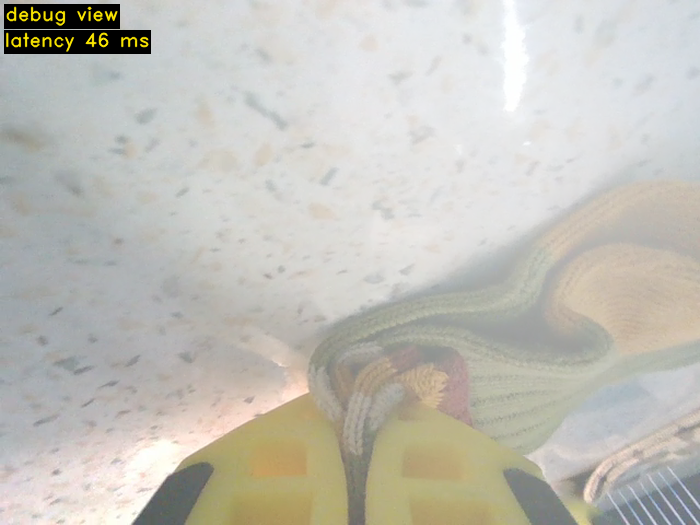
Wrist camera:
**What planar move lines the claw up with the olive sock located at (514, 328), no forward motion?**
right 1.3 inches and up 0.7 inches

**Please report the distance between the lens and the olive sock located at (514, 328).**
~3.6 inches

